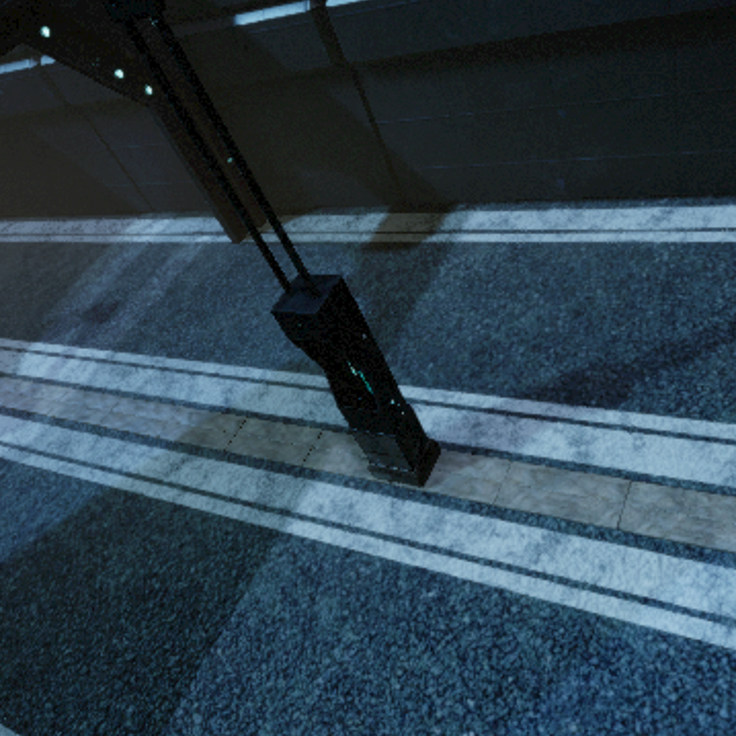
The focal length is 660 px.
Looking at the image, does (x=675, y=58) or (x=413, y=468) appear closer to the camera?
(x=413, y=468)

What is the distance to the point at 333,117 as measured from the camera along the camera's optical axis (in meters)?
10.5

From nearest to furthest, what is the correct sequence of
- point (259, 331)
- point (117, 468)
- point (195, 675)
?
point (195, 675), point (117, 468), point (259, 331)

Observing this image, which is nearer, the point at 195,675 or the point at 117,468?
the point at 195,675

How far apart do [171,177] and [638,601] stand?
1152 centimetres

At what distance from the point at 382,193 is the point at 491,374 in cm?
461

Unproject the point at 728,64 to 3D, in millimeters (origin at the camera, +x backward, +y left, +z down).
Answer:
(-7248, -4024, -3312)

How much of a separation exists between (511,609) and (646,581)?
1.21m

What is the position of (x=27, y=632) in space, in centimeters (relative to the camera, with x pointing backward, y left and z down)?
(-769, 380, 305)

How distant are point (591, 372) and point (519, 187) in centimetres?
372

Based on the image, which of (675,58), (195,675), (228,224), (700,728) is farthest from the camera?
(228,224)

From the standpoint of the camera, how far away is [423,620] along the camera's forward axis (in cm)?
582

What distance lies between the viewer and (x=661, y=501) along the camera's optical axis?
5.68m

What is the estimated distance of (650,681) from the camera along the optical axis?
4.66 metres

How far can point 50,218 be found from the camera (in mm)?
16588

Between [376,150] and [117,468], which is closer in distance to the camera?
[117,468]

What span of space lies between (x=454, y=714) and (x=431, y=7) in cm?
778

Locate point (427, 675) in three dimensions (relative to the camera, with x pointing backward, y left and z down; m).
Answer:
(-5.44, -0.54, 2.70)

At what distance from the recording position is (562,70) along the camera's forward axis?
8.25m

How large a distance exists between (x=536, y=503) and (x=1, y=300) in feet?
40.4

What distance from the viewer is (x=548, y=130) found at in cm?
888

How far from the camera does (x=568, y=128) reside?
872 cm

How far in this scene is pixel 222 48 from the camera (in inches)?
406
